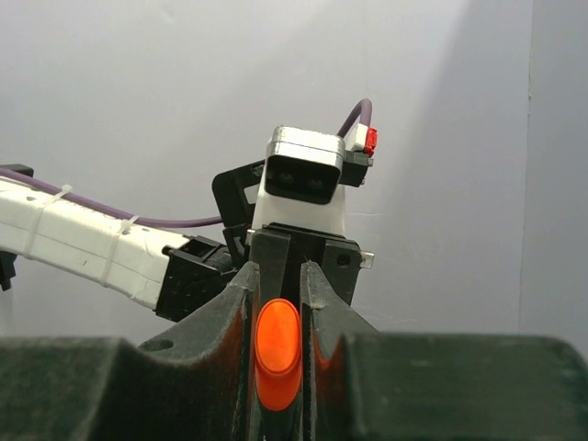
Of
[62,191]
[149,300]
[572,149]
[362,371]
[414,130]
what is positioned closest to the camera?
[362,371]

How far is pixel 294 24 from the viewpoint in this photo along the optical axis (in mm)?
635

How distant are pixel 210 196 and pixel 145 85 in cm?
19.9

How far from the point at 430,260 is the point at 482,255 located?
0.103m

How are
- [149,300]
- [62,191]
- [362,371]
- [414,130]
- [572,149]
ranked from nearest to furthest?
[362,371] → [149,300] → [62,191] → [572,149] → [414,130]

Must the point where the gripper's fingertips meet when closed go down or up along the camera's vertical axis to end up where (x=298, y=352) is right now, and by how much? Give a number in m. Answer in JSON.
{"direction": "down", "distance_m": 0.019}

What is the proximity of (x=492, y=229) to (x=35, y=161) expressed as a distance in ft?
2.609

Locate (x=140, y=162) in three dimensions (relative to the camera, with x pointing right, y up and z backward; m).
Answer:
(-0.250, 0.095, -0.651)

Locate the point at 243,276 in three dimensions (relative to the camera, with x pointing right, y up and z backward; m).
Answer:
(-0.016, -0.017, -0.123)

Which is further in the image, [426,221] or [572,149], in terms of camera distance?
[426,221]

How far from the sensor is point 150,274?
32.1 centimetres

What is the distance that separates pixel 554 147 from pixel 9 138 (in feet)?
2.820

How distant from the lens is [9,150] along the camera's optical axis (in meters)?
0.628

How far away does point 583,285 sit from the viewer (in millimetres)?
592

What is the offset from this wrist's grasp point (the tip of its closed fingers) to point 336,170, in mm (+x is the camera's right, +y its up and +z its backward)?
(29, 47, -73)

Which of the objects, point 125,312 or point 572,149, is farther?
point 125,312

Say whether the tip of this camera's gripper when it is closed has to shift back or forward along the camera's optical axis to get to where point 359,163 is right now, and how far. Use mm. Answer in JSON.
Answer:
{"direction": "forward", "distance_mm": 88}

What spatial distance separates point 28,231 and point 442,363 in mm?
373

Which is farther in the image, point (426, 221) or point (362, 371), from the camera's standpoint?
point (426, 221)

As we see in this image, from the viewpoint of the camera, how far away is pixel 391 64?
26.08 inches

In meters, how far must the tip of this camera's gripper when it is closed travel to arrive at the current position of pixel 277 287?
0.082

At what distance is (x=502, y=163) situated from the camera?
71.1 centimetres

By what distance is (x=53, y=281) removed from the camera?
2.246 feet

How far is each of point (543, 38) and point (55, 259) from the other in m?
0.737

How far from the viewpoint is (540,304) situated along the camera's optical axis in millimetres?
691

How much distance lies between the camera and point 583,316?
59.8 cm

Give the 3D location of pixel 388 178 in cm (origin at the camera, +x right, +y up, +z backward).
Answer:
(16.6, 7.3, -69.8)
